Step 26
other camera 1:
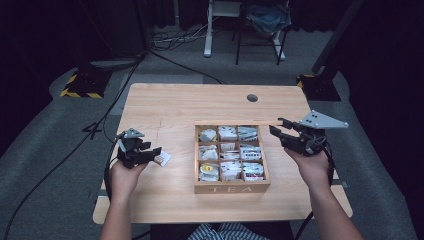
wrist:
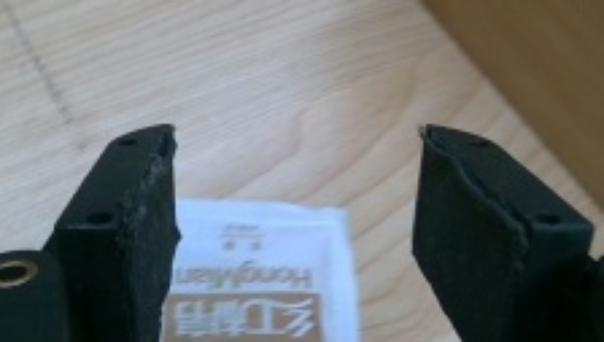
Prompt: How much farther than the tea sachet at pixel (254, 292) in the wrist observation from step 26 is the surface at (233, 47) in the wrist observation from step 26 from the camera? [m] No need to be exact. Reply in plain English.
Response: The depth of the surface at (233, 47) in the wrist observation from step 26 exceeds that of the tea sachet at pixel (254, 292) in the wrist observation from step 26 by 0.04 meters.

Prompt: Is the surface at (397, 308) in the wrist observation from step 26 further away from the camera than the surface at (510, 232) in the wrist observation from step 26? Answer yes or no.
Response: Yes

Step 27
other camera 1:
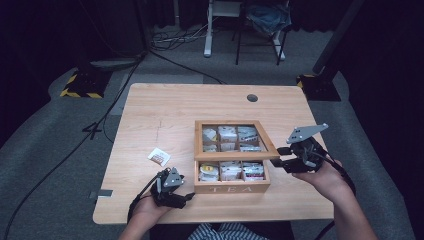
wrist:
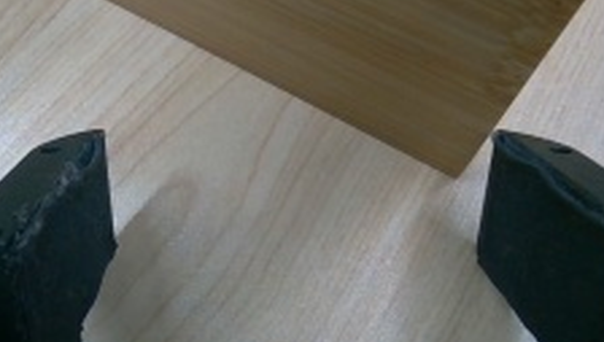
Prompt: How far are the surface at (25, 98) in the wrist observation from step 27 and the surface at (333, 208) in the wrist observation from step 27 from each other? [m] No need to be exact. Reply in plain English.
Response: Going straight from the surface at (25, 98) in the wrist observation from step 27 to the surface at (333, 208) in the wrist observation from step 27 covers 0.06 meters.

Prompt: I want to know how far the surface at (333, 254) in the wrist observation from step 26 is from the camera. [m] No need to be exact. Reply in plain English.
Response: The z-distance from the camera to the surface at (333, 254) in the wrist observation from step 26 is 0.18 meters.

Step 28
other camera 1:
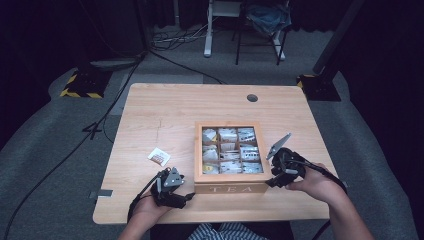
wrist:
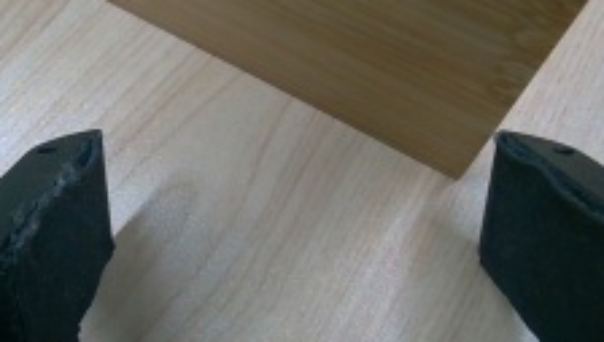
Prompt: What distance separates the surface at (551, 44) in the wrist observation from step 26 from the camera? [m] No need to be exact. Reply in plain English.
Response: The surface at (551, 44) in the wrist observation from step 26 is at a depth of 0.20 meters.

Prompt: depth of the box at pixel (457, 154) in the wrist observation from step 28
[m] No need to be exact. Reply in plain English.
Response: The distance between the lens and the box at pixel (457, 154) in the wrist observation from step 28 is 0.11 meters.

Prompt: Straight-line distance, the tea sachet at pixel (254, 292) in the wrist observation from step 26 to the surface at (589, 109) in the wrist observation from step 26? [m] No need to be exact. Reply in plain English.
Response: The segment joining the tea sachet at pixel (254, 292) in the wrist observation from step 26 and the surface at (589, 109) in the wrist observation from step 26 has a length of 0.12 meters.

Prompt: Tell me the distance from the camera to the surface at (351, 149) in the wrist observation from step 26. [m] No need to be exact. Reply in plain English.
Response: The z-distance from the camera to the surface at (351, 149) in the wrist observation from step 26 is 0.20 meters.

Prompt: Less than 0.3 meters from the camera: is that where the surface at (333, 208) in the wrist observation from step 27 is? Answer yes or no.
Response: Yes

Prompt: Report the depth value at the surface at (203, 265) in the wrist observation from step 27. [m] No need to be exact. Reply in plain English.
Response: The distance from the camera to the surface at (203, 265) in the wrist observation from step 27 is 0.10 meters.

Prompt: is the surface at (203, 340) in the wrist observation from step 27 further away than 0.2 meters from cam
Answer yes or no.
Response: No

